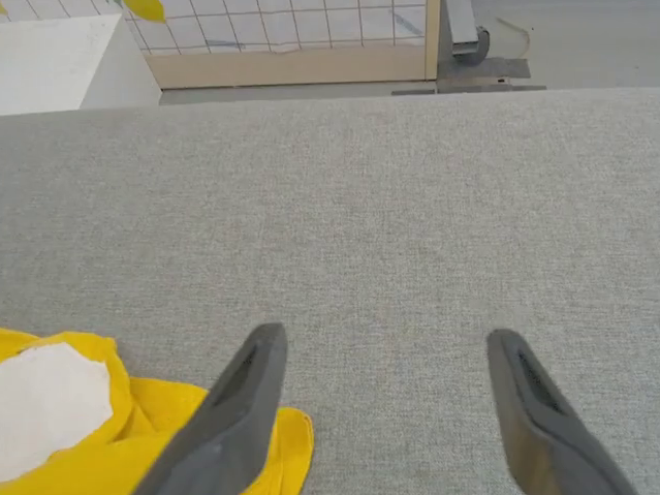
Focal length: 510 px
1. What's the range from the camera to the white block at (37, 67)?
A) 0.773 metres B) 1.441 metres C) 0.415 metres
A
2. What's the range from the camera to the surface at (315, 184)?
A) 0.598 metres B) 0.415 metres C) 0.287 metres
C
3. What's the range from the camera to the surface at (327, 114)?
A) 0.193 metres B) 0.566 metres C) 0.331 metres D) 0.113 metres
C
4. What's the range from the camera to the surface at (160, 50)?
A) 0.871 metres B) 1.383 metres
A
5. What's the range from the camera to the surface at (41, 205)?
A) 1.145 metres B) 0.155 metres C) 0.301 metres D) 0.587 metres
C
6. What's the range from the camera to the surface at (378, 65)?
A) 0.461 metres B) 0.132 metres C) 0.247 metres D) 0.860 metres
D
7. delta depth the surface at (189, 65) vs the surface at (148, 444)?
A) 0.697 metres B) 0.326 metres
A
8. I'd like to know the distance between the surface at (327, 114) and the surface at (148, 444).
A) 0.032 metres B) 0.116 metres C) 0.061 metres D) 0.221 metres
D
